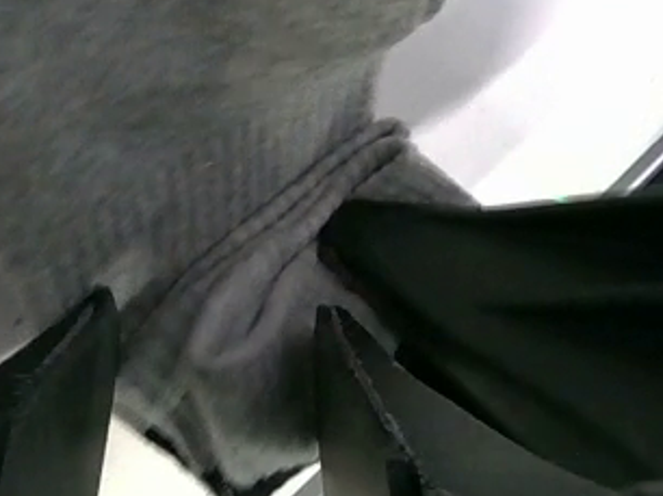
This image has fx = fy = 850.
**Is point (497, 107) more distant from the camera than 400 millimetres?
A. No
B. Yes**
A

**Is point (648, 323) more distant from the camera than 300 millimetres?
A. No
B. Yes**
A

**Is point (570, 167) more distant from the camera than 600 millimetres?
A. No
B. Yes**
A

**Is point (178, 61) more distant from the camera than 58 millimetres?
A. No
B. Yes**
B

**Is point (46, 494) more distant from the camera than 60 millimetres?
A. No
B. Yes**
B

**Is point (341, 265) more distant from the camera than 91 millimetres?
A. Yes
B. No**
A

